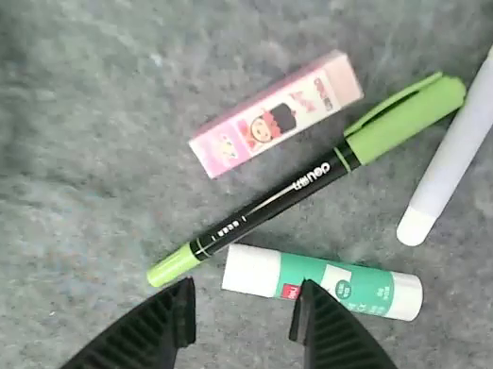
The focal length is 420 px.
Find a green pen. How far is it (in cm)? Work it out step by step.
Location: (299, 179)
Endpoints: (159, 261), (461, 82)
Span in the image = sqrt((461 - 159)**2 + (261 - 82)**2) = 351 px
True span ~ 13.5 cm
Depth = focal length * true span / span in the image = 420 * 13.5 / 351 = 16.2 cm
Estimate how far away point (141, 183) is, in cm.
17.3
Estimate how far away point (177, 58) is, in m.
0.151
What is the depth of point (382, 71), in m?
0.151
